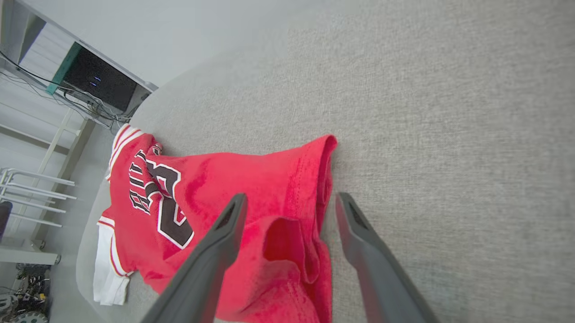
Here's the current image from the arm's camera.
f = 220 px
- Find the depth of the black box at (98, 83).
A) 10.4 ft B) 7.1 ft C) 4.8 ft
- C
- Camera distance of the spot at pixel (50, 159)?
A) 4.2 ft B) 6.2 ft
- B
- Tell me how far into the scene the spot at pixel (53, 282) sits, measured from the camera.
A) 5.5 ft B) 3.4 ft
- A
